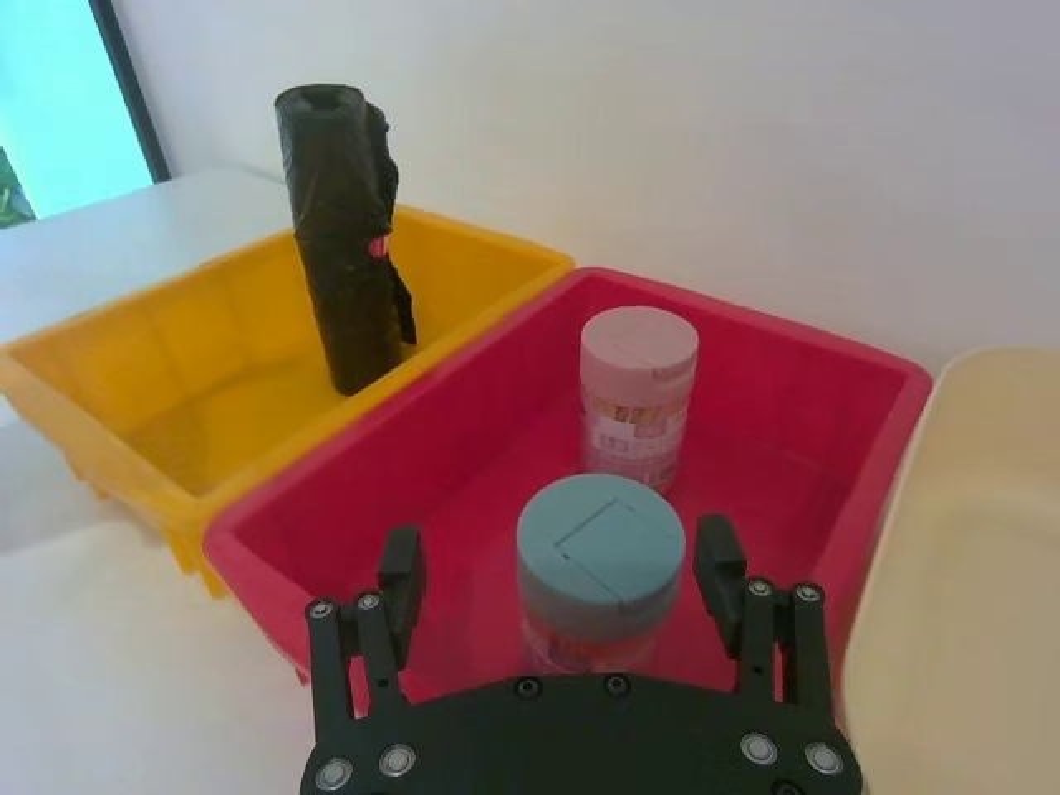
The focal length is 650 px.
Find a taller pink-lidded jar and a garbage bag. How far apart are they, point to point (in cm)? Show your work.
Taller pink-lidded jar: at (638, 390), depth ≈ 26.3 cm
Garbage bag: at (343, 249), depth ≈ 31.9 cm
Offset in the image plane ≈ 15.2 cm
Depth offset = 31.9 - 26.3 = 5.6 cm
Total distance = sqrt(offset in the image plane^2 + depth offset^2) = sqrt(15.2^2 + 5.6^2) = 16.2 cm
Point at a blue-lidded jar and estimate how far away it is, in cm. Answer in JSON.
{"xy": [600, 539], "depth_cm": 18.8}
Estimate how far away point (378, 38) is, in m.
0.483
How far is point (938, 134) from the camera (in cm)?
29.4
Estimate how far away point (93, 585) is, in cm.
27.7
